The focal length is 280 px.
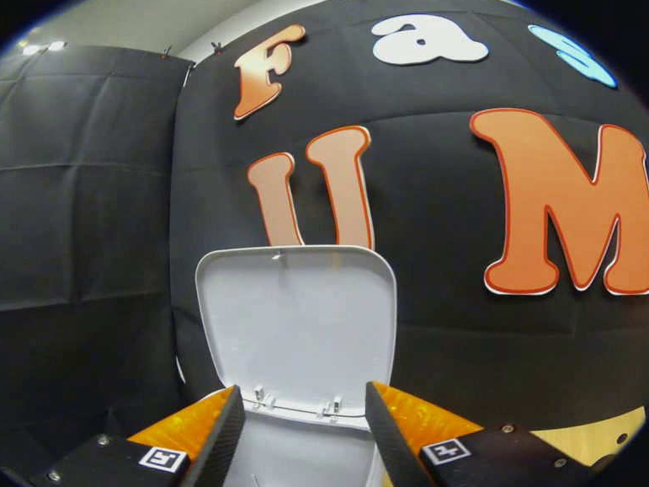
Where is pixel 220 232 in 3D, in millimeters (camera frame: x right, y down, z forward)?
(-235, -31, 575)

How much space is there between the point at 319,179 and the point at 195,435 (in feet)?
1.55

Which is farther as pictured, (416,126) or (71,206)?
(71,206)

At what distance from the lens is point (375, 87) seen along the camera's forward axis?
0.43 meters

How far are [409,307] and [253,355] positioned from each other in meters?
0.28

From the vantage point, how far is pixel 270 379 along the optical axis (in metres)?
0.25

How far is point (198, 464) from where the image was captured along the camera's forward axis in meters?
0.06

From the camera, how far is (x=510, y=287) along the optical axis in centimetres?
32.8

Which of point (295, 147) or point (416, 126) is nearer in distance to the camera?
point (416, 126)

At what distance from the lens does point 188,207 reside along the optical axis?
1.888 feet

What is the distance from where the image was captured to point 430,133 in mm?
387

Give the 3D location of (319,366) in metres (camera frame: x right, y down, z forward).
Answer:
(-0.002, 0.135, 0.236)

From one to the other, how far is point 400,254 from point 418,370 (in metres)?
0.24

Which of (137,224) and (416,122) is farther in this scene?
(137,224)

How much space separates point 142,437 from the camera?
64 millimetres

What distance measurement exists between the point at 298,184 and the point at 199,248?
278 millimetres

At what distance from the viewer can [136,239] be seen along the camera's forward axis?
557 mm
